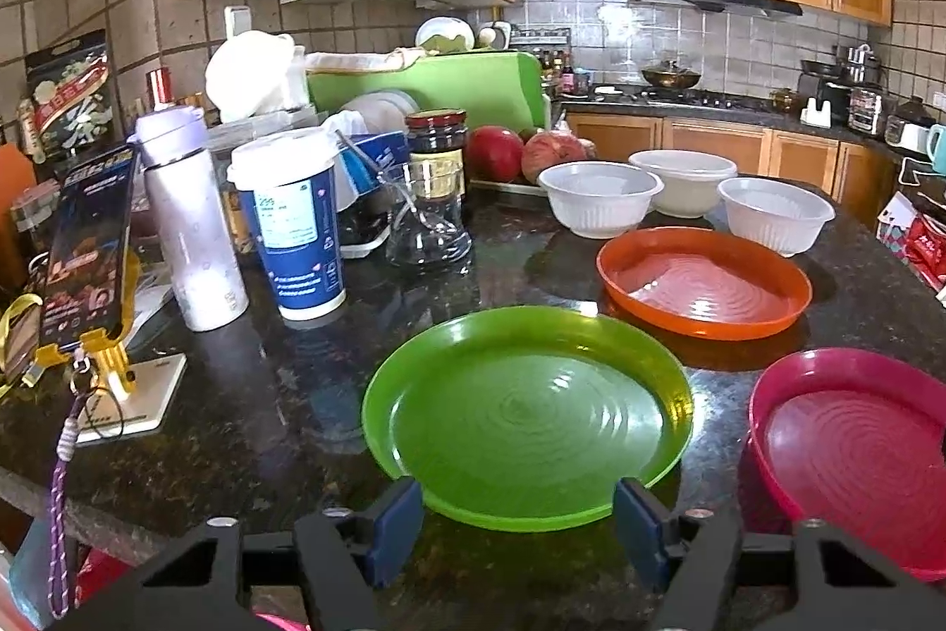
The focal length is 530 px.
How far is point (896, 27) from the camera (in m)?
1.98
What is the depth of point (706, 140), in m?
2.48
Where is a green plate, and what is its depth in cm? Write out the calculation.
Position in the image: (526, 414)
Opposite edges: (362, 410), (693, 427)
Apparent size = √((693 − 362)² + (427 − 410)²) = 331 px
True size ≈ 18.7 cm
Depth = focal length × true size ÷ apparent size = 530 × 18.7 ÷ 331 = 29.9 cm
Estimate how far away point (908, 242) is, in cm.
192.0
